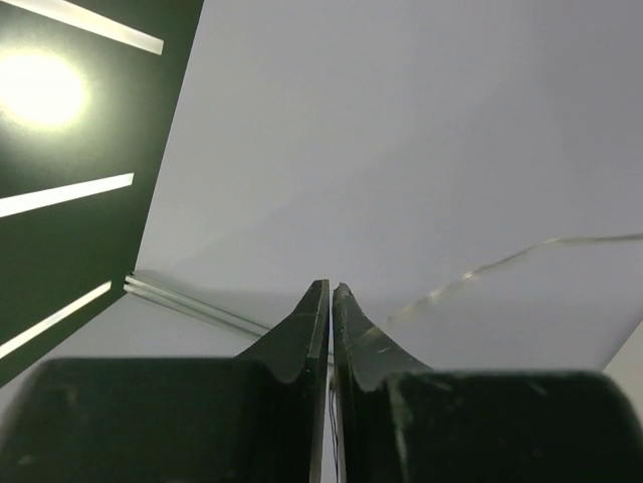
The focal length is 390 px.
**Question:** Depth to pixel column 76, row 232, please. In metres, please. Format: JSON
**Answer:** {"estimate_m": 2.328}

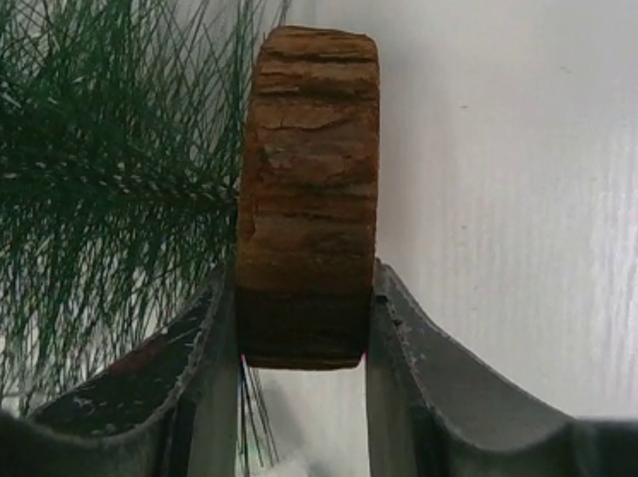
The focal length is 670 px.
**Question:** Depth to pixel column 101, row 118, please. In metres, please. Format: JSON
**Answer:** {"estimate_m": 0.159}

